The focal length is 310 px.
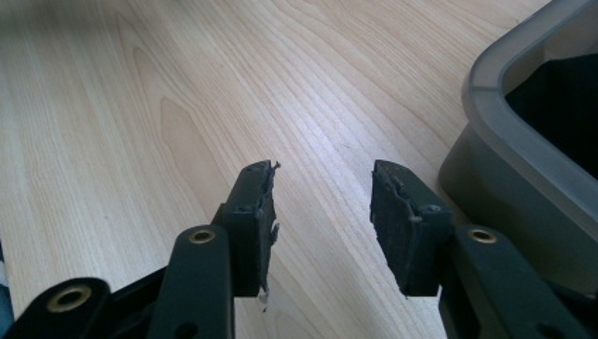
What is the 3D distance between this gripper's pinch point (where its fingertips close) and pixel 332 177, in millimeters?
65

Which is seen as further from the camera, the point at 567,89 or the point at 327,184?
the point at 327,184

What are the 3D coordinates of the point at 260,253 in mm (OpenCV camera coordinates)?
(-9, 21, 76)

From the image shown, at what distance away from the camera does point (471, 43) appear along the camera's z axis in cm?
20.0

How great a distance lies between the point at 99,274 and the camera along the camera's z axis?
17.1 centimetres

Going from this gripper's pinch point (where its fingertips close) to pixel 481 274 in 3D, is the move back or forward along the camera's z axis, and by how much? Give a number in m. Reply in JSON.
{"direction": "back", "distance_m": 0.055}

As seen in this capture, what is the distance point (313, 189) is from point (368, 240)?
4.1 cm

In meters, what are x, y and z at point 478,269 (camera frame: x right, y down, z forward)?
(0.035, 0.019, 0.058)

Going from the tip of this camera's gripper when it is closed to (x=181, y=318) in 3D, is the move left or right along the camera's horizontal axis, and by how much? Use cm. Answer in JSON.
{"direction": "left", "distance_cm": 2.8}

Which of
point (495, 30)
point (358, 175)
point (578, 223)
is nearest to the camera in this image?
point (578, 223)

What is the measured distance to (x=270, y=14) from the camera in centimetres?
23.2

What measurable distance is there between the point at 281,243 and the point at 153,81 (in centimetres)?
15.2

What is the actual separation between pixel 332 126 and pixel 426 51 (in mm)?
83

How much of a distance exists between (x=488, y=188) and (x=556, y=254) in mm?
32

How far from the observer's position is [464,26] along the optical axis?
0.206 meters

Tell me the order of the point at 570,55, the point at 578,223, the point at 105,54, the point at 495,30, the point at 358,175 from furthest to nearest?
1. the point at 105,54
2. the point at 495,30
3. the point at 358,175
4. the point at 570,55
5. the point at 578,223

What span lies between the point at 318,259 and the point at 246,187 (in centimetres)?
8.9

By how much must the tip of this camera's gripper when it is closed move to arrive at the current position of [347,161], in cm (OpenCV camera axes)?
(2.0, -1.1, 6.6)

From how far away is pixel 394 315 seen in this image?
146mm

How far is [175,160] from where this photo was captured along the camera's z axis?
0.635ft

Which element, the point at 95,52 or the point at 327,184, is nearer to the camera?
the point at 327,184

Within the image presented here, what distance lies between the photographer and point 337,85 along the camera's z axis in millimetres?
200

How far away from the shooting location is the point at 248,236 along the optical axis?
2.91 inches

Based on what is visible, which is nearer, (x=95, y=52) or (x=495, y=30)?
(x=495, y=30)

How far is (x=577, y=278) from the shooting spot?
4.31 inches

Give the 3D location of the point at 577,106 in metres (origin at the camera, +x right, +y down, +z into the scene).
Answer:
(0.113, -0.025, 0.124)

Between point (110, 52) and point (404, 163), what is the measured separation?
0.766ft
